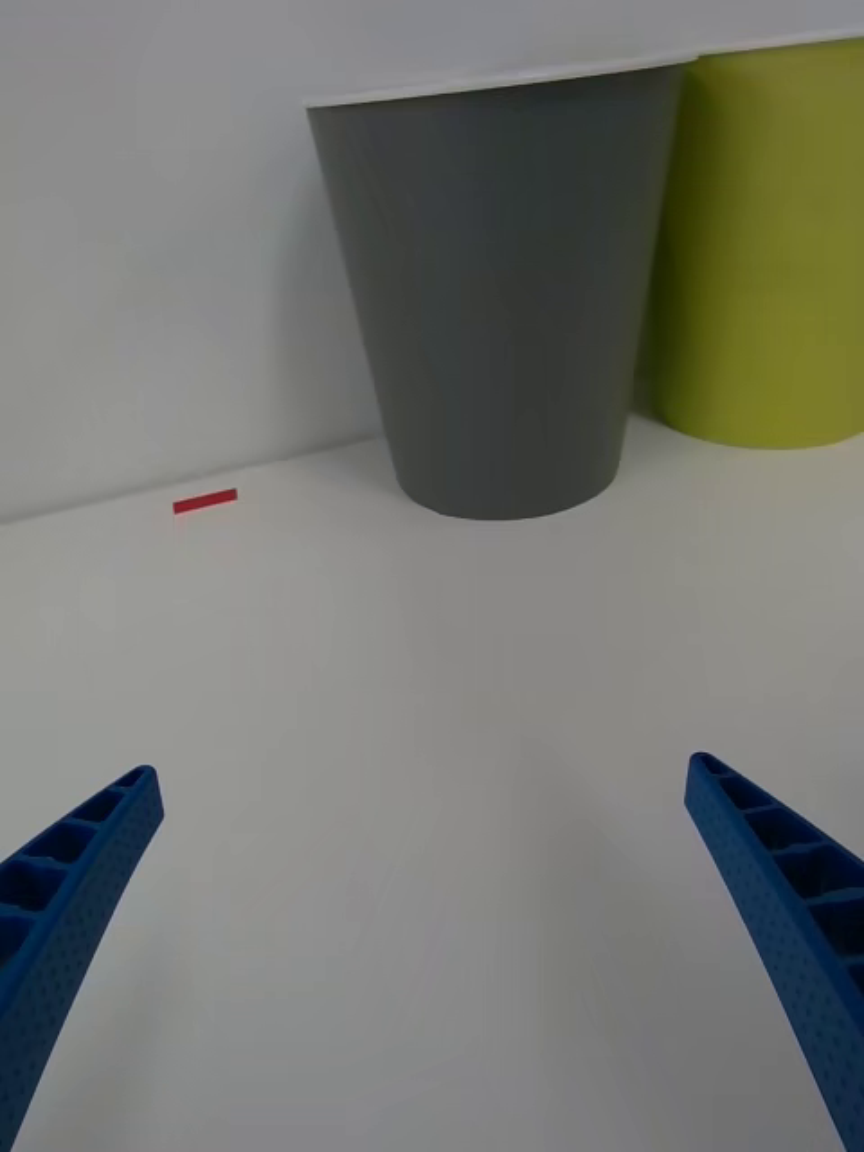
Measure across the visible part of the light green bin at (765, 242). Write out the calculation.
Actual size ≈ 22.6 cm
Opposite edges: (749, 53), (749, 447)
Apparent size = 447 - 53 = 394 px
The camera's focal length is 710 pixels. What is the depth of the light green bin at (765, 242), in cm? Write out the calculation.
Distance from the camera = focal length · actual size / apparent size = 710 · 22.6 / 394 = 40.7 cm
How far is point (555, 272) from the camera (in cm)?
35.0
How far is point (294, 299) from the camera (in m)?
0.49
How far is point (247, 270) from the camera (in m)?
0.47
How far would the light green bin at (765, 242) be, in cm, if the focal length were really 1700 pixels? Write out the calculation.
Distance from the camera = focal length · actual size / apparent size = 1700 · 22.6 / 394 = 97.5 cm
